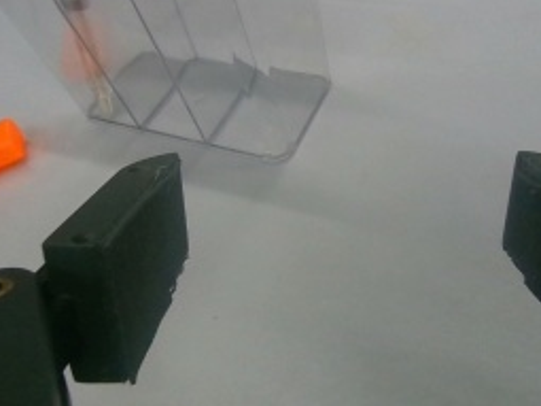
(1) Estimate the distance between the camera and point [302, 151].
Solution: 0.211m.
(2) Measure how far point [302, 151] and point [312, 288] are from each other.
Solution: 0.068m.
(3) Point [402, 145] — depth?
Solution: 0.199m.
(4) Need depth of point [510, 271] from the camera.
Solution: 0.156m.
(5) Estimate the camera's range to point [455, 392].
Solution: 0.139m.
